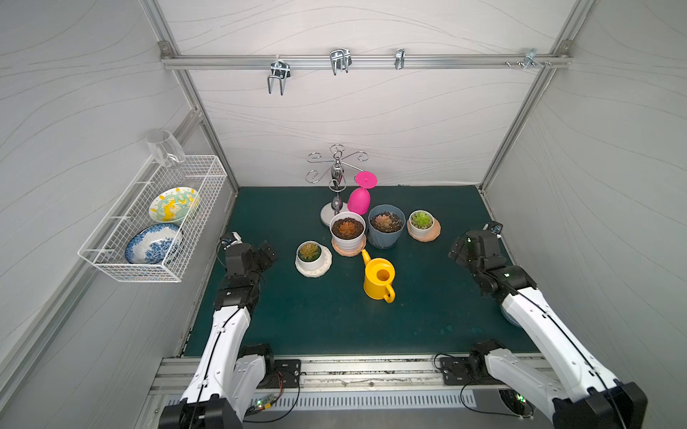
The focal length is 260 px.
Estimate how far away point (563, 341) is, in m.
0.446
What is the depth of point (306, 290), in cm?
93.2
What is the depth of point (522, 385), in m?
0.540
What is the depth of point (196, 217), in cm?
66.1
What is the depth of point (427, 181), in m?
1.253
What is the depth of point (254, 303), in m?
0.590
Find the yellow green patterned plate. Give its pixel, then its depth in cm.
(175, 204), 72.4 cm
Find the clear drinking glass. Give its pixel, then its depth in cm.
(165, 150), 71.6 cm
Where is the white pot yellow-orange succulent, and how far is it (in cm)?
(310, 254), 92.1 cm
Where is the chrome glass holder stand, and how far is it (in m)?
(337, 183), 0.952 m
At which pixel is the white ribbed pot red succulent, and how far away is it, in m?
(347, 228), 0.958 m
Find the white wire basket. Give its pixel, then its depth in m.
(149, 235), 0.633 m
